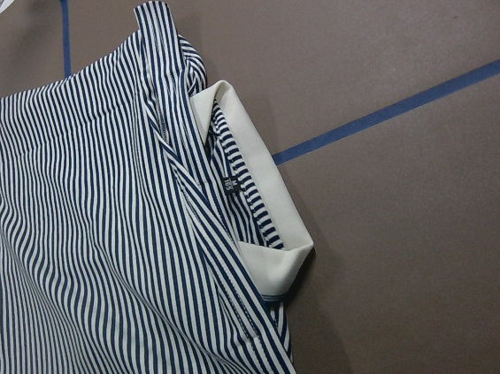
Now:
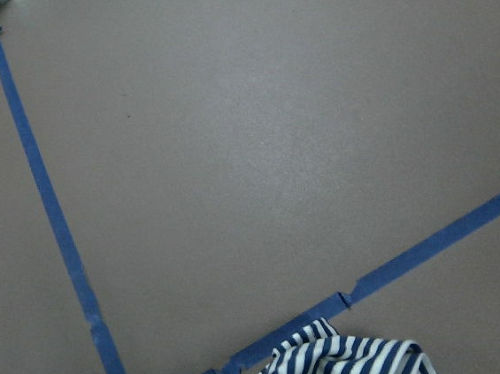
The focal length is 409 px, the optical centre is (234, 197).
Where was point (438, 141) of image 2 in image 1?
[293, 95]
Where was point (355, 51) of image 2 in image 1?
[270, 17]
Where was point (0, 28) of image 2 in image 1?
out of view
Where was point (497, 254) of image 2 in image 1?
[291, 181]
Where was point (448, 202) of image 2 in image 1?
[278, 141]
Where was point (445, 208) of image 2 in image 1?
[274, 145]
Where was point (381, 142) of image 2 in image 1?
[256, 93]
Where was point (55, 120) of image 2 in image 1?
[82, 61]
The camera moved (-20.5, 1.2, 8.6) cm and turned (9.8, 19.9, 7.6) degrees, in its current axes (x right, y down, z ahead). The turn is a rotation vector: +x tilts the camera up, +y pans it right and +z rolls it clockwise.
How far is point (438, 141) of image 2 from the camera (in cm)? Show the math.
Match in image 1: (293, 95)
Lens distortion: small
Without the rotation = (293, 95) rotated by (-9.8, -19.9, -7.6) degrees = (140, 169)
Shift in x = 140 - 438 = -298 px
Pixels from centre = 140 - 234 = -94 px
Depth = (focal length × move right - pixels from centre × move ahead) / shift = (409 × (-20.5) - (-94) × 8.6) / (-298) = (-8384.5 - (-808.4)) / (-298) = -7576.1 / (-298) = 25.4 cm
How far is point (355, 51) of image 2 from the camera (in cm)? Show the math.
Match in image 1: (270, 17)
Lens distortion: small
Without the rotation = (270, 17) rotated by (-9.8, -19.9, -7.6) degrees = (108, 97)
Shift in x = 108 - 355 = -247 px
Pixels from centre = 108 - 234 = -126 px
Depth = (focal length × move right - pixels from centre × move ahead) / shift = (409 × (-20.5) - (-126) × 8.6) / (-247) = (-8384.5 - (-1083.6)) / (-247) = -7300.9 / (-247) = 29.6 cm
